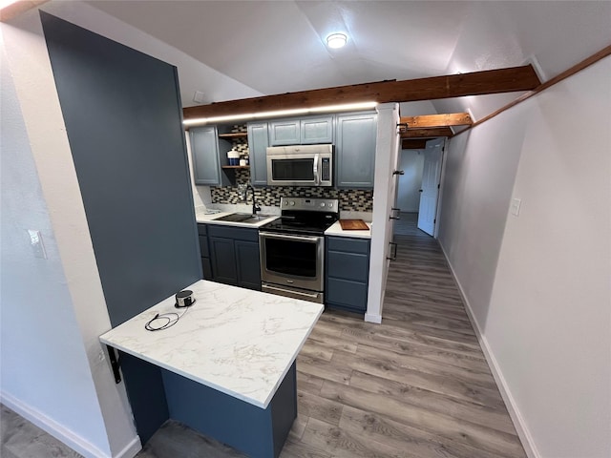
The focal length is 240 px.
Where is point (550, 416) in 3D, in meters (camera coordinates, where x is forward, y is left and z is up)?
(1.25, -1.26, -0.97)

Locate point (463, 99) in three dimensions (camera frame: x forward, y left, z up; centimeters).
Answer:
(304, -198, 162)

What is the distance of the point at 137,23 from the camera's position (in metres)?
1.59

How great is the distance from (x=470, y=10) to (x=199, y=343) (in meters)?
2.47

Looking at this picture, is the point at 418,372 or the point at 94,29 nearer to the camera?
the point at 94,29

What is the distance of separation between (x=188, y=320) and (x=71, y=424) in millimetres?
972

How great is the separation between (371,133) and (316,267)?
156cm

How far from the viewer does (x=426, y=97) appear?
6.02 feet

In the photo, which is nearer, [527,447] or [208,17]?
[527,447]

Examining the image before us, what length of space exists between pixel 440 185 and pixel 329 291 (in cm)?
401

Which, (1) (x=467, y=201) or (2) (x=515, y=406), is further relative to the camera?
(1) (x=467, y=201)

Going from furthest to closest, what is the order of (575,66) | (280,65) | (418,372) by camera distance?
(280,65), (418,372), (575,66)

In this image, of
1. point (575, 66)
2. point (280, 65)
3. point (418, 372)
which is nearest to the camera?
point (575, 66)

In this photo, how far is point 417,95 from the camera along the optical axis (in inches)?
72.0

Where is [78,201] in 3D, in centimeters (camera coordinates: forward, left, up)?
(103, 97, 12)

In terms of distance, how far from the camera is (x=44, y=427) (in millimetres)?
1503

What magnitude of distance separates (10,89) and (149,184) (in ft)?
1.84

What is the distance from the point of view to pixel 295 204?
3283 millimetres

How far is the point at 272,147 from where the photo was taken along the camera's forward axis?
2945 millimetres

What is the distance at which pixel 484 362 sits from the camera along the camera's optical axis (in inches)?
80.7

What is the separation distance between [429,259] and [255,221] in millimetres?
3142

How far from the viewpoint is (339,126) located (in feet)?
8.75

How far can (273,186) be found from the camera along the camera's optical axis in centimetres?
325
